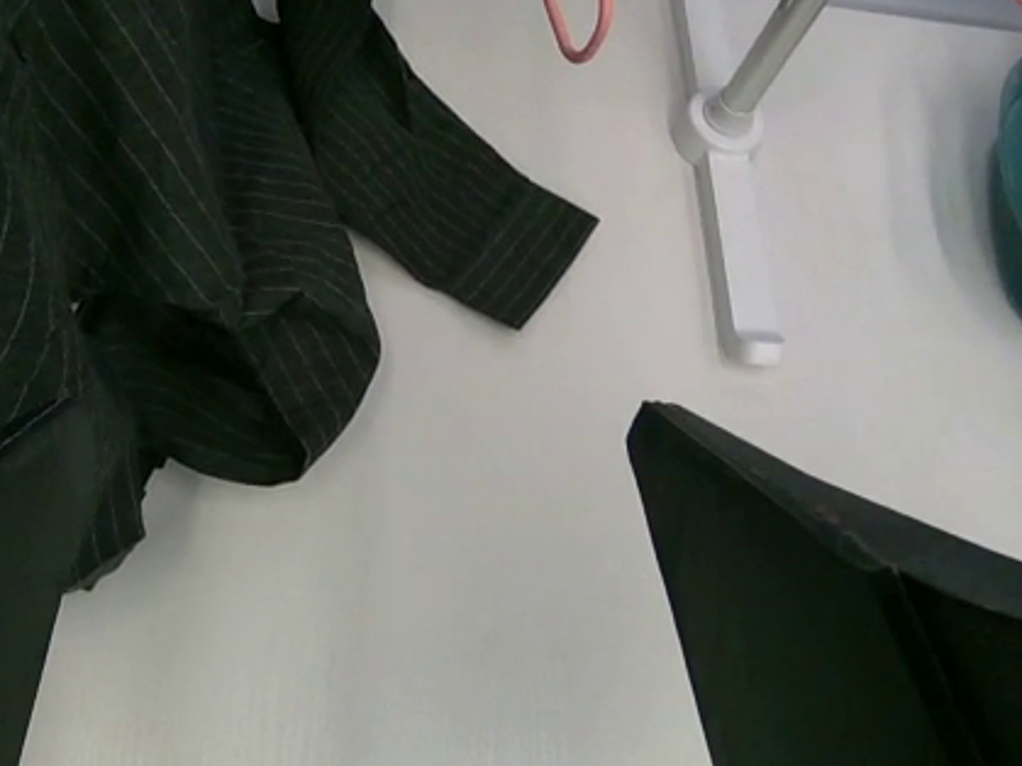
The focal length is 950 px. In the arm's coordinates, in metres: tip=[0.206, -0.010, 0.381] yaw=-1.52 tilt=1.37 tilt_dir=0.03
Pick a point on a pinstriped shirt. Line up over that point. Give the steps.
Pinstriped shirt: pixel (147, 164)
Spot straight below the gripper: (293, 708)
Gap right in the image ≈ -0.071 m
Gap up in the image ≈ 0.167 m
Image right, in the arm's axes = (cos(yaw), sin(yaw)) = (cos(-1.52), sin(-1.52)) = (0.051, -0.999)
Image up, in the arm's axes = (-sin(yaw), cos(yaw)) = (0.999, 0.051)
Move = gap right × image right + gap up × image up = -0.071 × (0.051, -0.999) + 0.167 × (0.999, 0.051) = (0.163, 0.079) m
Target = tip + move = (0.206, -0.010) + (0.163, 0.079) = (0.369, 0.069) m
Length of the move = √(0.163² + 0.079²) = 0.181 m
Lined up to begin with (within 0.02 m)? 0.181 ≥ 0.02, so no
